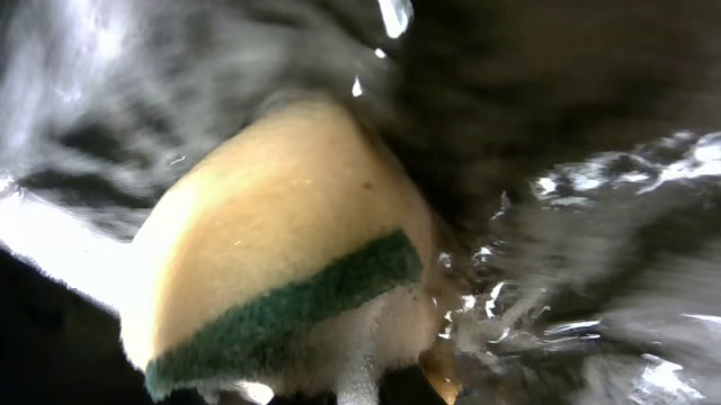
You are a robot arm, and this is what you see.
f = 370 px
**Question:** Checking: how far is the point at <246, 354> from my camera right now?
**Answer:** About 2.5 in

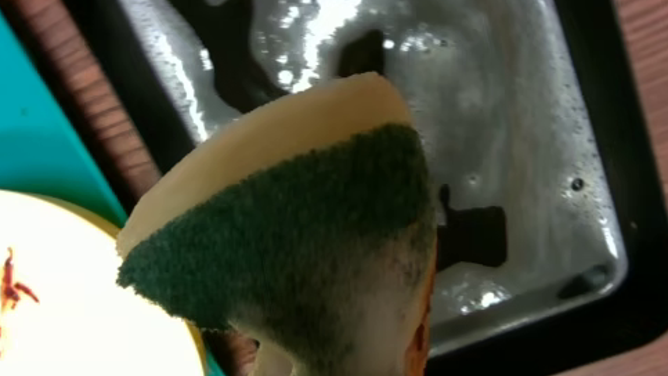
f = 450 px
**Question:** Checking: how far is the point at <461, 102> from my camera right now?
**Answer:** About 8.2 in

